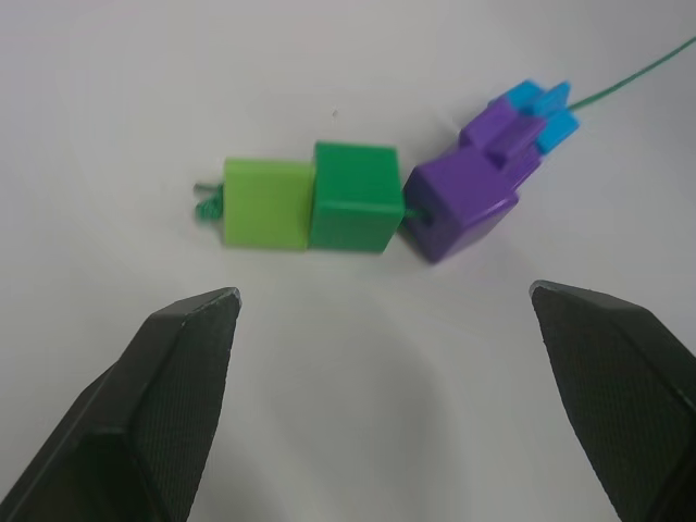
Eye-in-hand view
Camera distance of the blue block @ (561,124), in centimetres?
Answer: Around 19.0 cm
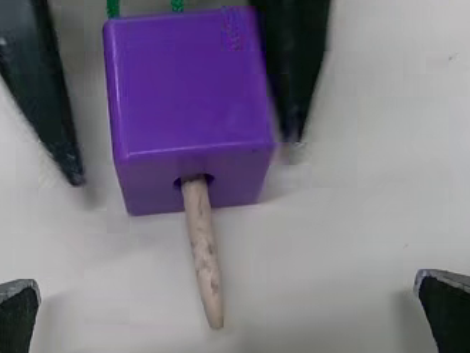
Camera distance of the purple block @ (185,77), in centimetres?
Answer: Around 9.7 cm
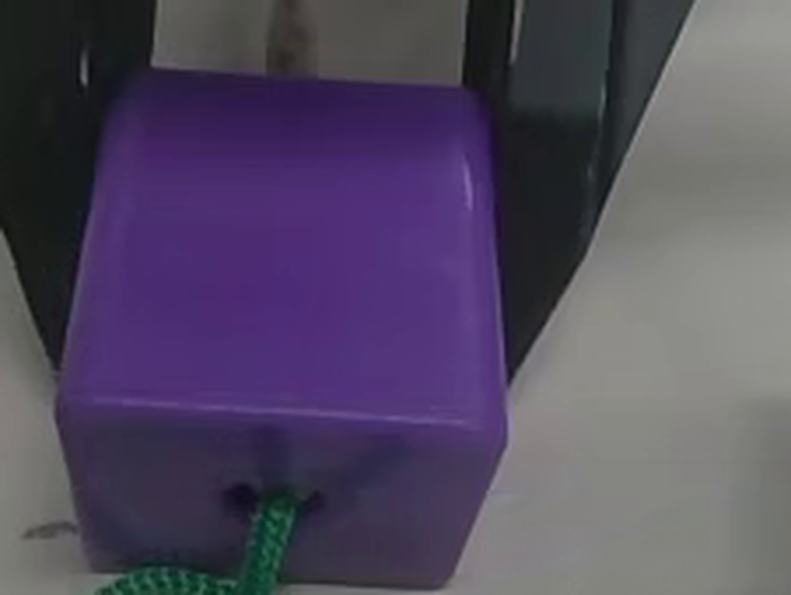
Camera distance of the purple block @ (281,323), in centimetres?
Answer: Around 9.2 cm
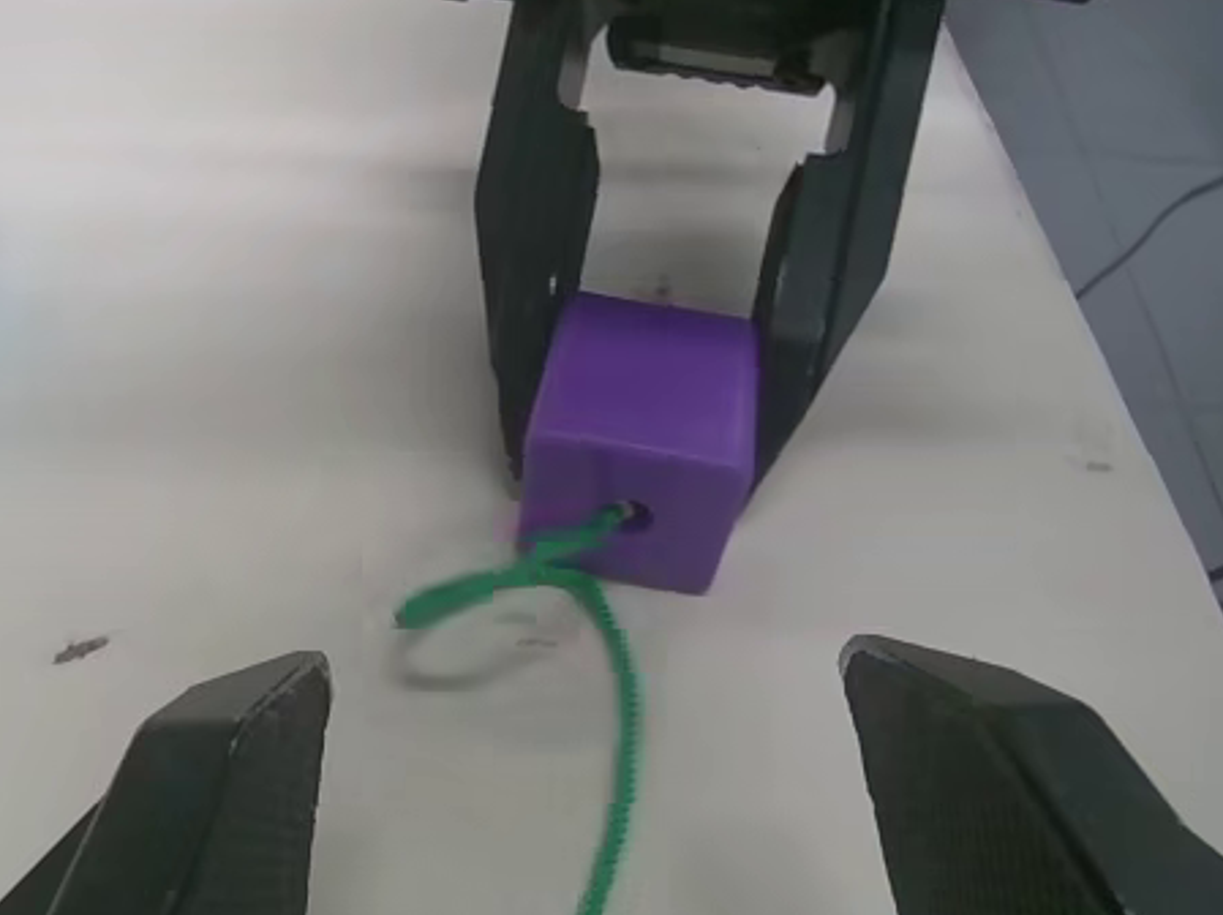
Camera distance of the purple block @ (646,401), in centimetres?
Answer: Around 14.1 cm
